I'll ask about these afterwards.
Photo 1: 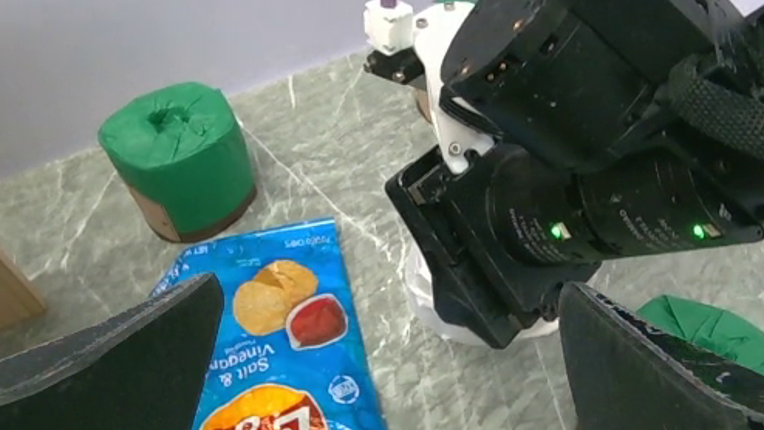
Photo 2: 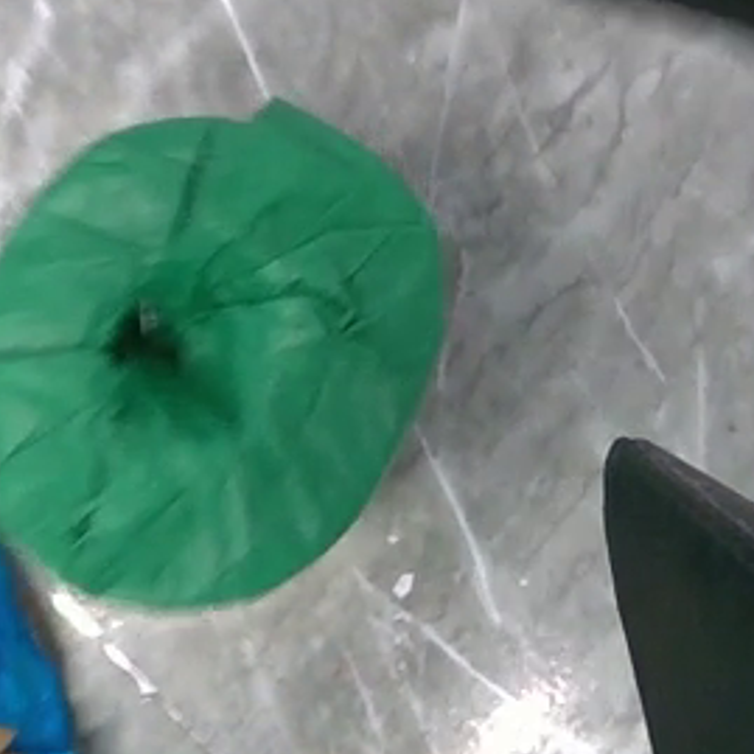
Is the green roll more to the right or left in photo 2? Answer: left
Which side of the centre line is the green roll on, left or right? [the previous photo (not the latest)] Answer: left
